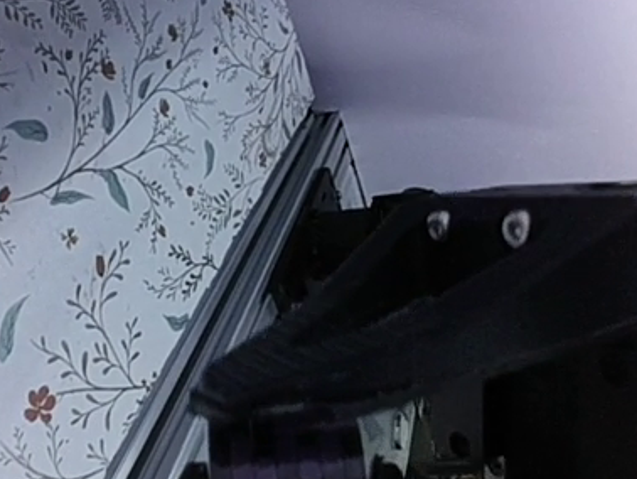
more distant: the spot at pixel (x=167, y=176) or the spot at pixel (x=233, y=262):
The spot at pixel (x=233, y=262).
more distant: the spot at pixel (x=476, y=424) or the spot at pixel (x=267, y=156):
The spot at pixel (x=267, y=156).
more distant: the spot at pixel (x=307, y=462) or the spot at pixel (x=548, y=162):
The spot at pixel (x=548, y=162).
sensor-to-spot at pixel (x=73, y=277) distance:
25.7 cm.
